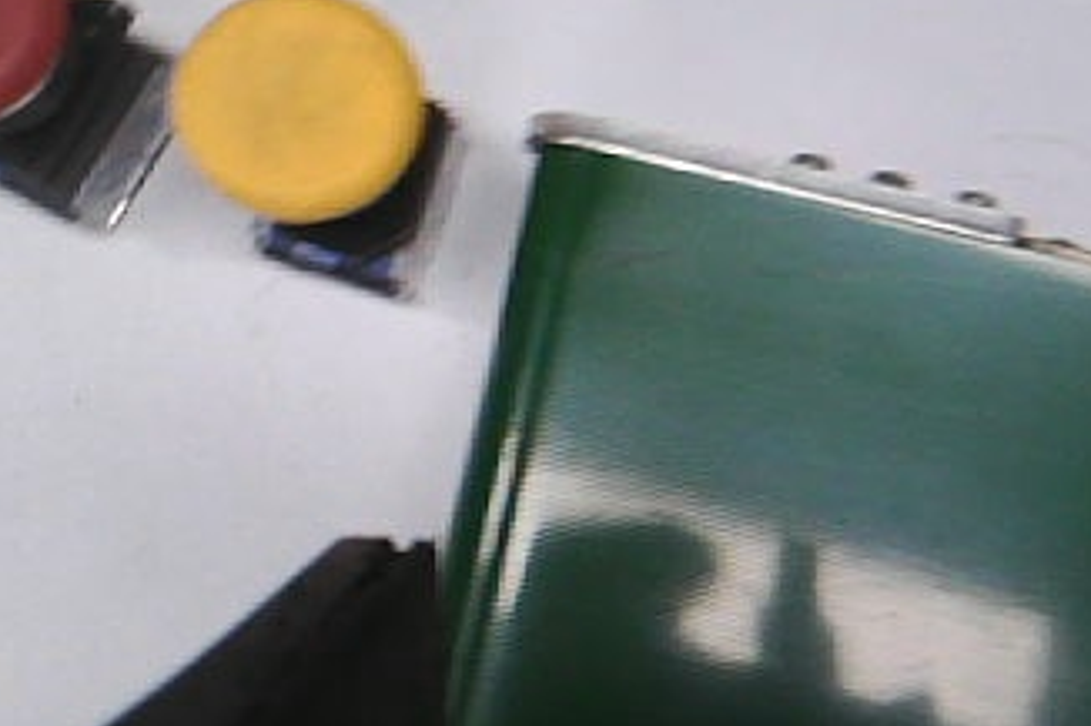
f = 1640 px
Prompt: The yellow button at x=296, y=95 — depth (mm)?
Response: about 256 mm

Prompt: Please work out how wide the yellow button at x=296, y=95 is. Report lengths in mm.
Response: about 38 mm

